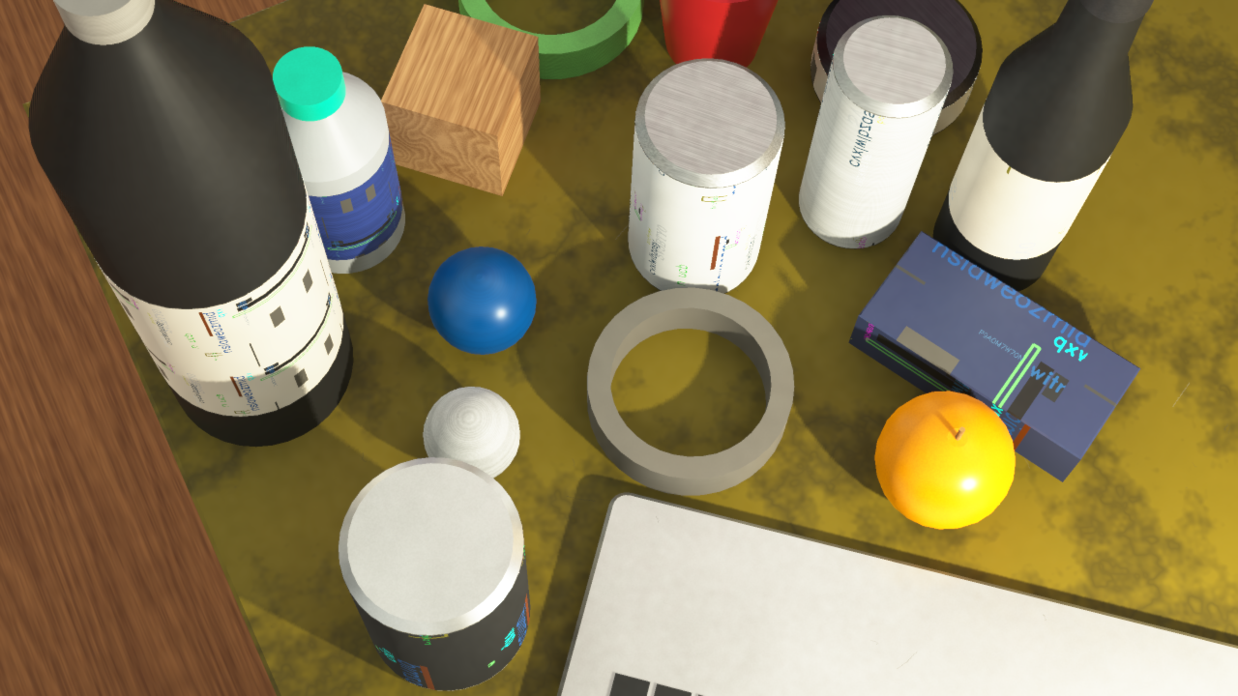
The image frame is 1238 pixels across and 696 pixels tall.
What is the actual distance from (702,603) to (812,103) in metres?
0.280

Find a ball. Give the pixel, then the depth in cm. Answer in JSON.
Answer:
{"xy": [473, 429], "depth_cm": 76.3}

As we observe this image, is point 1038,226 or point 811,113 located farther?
point 811,113

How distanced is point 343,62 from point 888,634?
16.05 inches

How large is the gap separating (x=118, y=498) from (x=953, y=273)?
3.236ft

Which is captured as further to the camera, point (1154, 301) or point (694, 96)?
point (1154, 301)

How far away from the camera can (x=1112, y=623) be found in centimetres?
76.6

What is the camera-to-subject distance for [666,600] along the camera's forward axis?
76.6 centimetres

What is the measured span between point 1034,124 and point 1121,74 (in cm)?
4.0

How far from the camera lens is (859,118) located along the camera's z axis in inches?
29.25

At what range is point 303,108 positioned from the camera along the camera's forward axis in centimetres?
72.8

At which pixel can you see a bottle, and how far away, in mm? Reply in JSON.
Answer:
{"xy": [195, 212], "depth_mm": 597}

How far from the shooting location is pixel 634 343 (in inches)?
32.51

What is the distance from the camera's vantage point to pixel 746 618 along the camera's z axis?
764 mm

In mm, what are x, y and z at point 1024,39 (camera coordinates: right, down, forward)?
(218, -166, 907)

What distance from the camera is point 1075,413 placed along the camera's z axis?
2.573 feet

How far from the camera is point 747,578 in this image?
77.1 cm

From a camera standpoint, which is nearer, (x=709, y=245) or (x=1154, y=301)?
(x=709, y=245)

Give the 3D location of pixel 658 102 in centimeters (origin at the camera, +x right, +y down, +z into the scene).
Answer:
(1.7, -10.8, 74.3)
